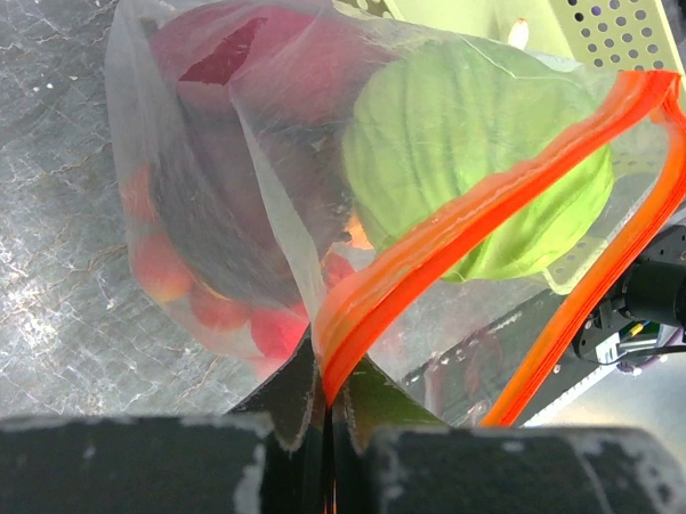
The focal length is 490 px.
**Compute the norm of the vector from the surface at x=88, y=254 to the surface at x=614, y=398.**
~21.8 in

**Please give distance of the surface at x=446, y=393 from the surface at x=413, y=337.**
~2.7 in

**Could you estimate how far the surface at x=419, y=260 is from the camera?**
~3.8 in

